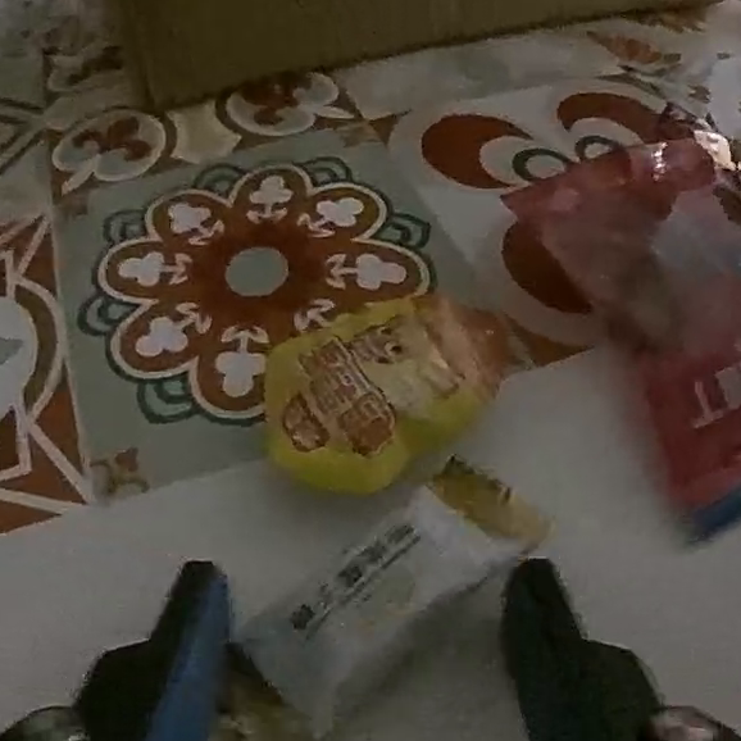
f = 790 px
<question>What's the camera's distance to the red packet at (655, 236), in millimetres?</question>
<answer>151 mm</answer>
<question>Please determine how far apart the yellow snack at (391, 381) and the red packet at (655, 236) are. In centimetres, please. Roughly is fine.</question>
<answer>6 cm</answer>
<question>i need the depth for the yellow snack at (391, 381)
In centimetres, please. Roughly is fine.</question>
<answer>13 cm</answer>
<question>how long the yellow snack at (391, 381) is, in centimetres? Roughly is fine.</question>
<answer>5 cm</answer>
